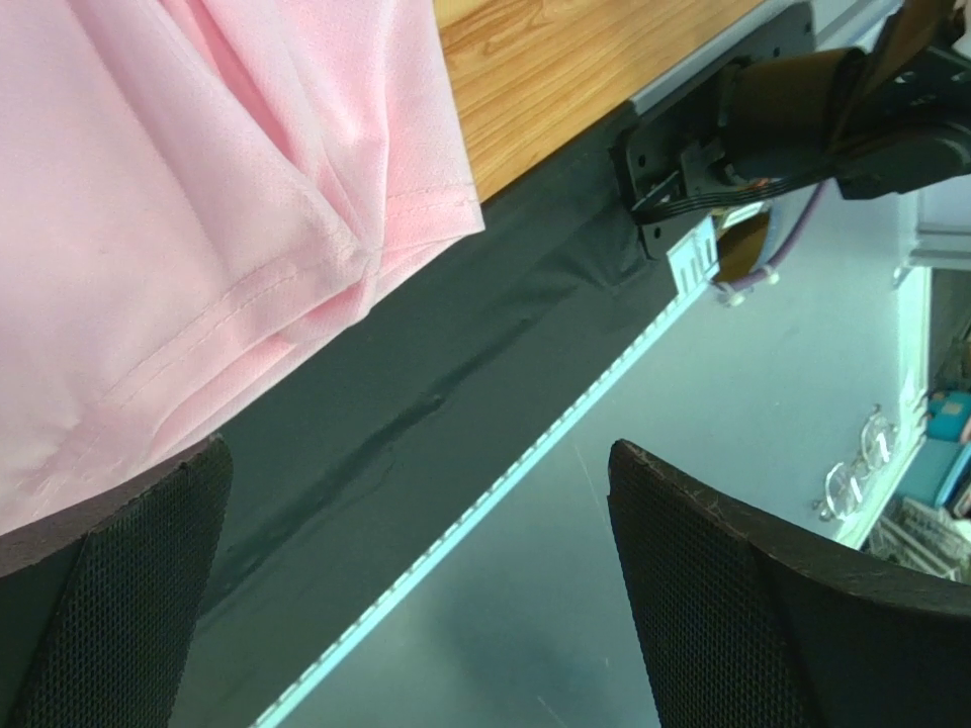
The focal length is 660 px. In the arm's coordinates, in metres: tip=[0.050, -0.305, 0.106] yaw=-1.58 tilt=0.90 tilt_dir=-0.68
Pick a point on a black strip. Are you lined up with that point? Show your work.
Black strip: pixel (433, 410)
Going straight down, the gripper lands at: (239, 374)
Gap right in the image: about 0.085 m
Gap up in the image: about -0.026 m
Image right, in the arm's axes = (cos(yaw), sin(yaw)) = (cos(-1.58), sin(-1.58)) = (-0.009, -1.000)
Image up, in the arm's axes = (-sin(yaw), cos(yaw)) = (1.000, -0.009)
Move = gap right * image right + gap up * image up = 0.085 * (-0.009, -1.000) + (-0.026) * (1.000, -0.009) = (-0.027, -0.085) m
New position = tip + move = (0.050, -0.305) + (-0.027, -0.085) = (0.023, -0.390) m
Distance to move = sqrt((-0.027)^2 + (-0.085)^2) = 0.089 m
Lined up (within 0.02 m)? 0.089 >= 0.02, so no
